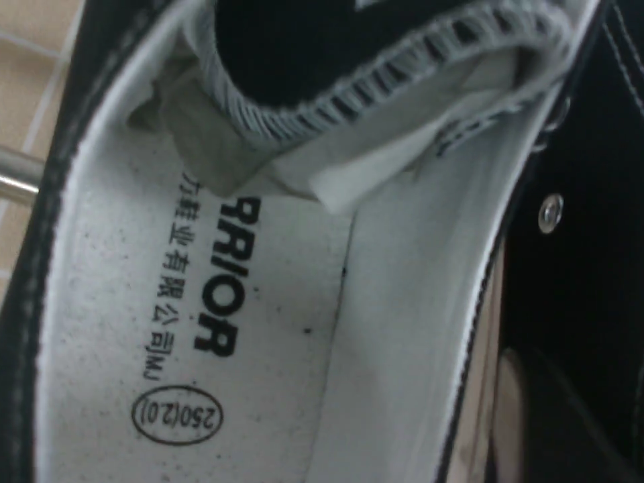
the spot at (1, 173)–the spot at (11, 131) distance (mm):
80
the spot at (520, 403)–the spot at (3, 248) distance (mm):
171
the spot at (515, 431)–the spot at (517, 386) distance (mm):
12
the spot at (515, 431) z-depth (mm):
88
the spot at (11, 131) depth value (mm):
209
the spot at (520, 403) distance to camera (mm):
94
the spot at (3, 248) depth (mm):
198
